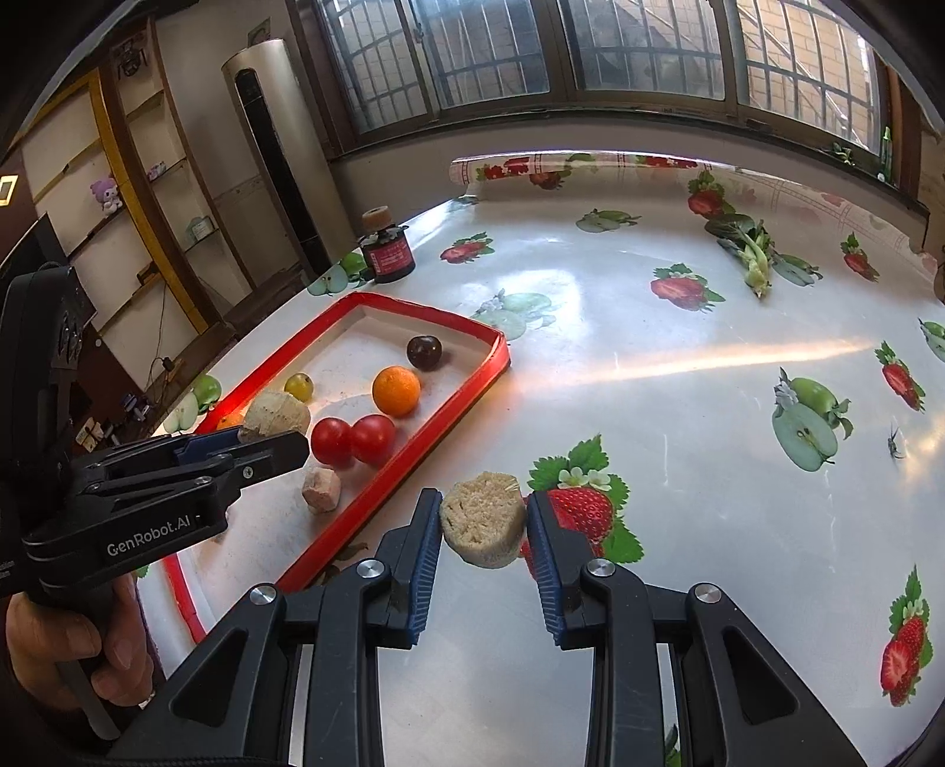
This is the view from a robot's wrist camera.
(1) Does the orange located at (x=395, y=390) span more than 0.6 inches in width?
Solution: yep
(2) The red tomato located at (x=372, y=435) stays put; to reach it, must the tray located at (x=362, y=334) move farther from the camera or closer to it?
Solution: closer
